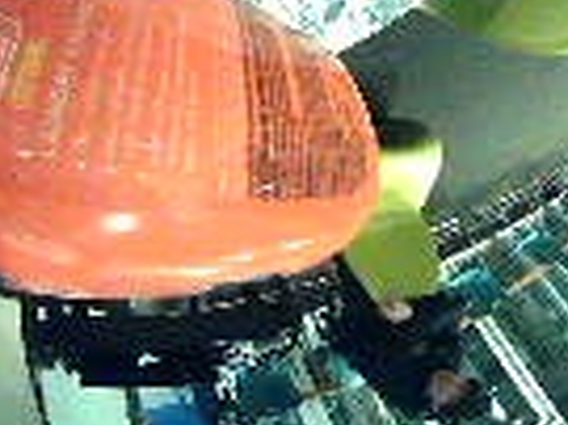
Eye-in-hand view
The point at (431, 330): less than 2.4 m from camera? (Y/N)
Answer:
Y.
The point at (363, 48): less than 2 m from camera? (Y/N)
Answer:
Y.
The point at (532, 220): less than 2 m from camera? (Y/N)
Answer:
N.
